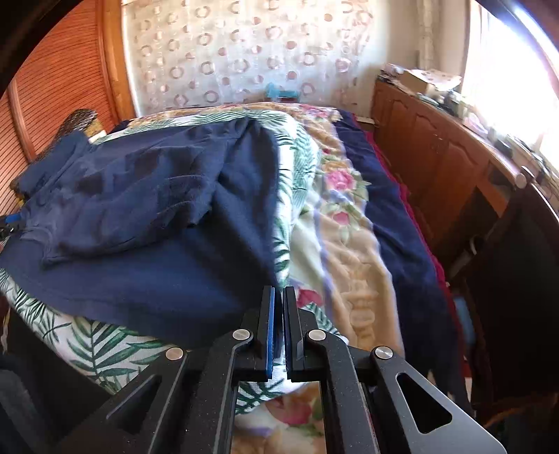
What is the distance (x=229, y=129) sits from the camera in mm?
301

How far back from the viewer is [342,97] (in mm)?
1680

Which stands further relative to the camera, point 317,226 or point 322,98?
point 322,98

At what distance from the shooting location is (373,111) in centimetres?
168.5

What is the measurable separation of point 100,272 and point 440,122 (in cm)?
149.3

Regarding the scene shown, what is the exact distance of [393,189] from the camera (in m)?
0.68

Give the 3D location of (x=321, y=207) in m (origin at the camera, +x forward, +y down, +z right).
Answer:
(0.615, -0.093, 0.123)

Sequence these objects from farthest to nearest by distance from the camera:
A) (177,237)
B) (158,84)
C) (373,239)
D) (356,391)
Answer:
(158,84), (373,239), (177,237), (356,391)

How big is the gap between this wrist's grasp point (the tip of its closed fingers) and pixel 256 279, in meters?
0.03

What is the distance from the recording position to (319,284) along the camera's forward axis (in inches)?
18.01

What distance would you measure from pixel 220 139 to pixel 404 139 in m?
1.54

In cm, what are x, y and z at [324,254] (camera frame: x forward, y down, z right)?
(50.5, 3.4, 10.8)

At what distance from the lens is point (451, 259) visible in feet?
3.43

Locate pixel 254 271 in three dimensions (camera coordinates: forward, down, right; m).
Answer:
(0.152, 0.022, -0.017)

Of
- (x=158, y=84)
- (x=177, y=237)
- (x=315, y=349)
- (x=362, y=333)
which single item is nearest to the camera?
(x=315, y=349)

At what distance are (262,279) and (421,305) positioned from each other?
1.443 ft

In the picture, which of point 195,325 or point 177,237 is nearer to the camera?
point 195,325

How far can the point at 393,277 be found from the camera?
458 millimetres

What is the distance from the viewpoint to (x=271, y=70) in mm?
1540

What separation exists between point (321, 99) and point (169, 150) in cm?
197.9

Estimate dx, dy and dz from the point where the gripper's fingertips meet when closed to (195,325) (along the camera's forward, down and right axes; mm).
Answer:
(3, 21, -57)

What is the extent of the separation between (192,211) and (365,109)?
2216 mm

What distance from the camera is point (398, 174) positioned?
143.0cm

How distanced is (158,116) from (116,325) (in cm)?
151.7

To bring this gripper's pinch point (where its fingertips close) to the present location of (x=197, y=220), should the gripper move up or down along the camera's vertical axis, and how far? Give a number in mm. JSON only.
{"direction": "up", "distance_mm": 53}

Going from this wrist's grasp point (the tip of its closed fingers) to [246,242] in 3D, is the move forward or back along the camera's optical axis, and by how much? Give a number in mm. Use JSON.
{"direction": "forward", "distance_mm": 35}

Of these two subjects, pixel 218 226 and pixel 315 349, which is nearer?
pixel 315 349
